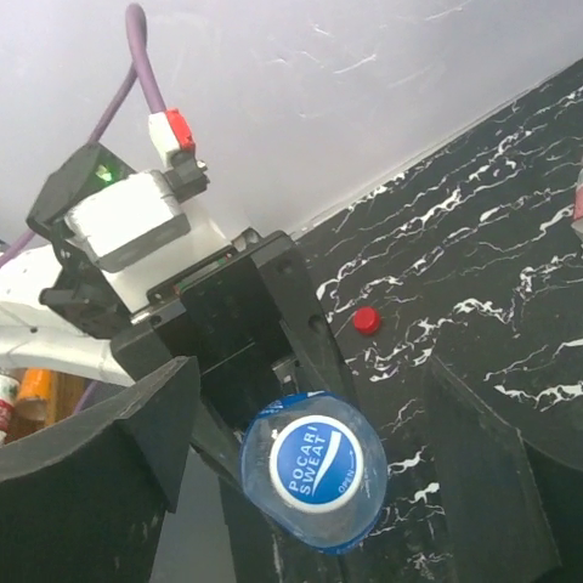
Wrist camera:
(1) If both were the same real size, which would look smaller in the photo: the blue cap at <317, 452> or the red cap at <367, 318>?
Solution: The red cap.
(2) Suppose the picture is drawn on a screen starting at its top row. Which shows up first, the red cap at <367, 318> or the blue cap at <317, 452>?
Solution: The red cap.
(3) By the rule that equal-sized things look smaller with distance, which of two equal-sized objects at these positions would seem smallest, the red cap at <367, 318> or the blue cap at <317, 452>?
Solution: The red cap.
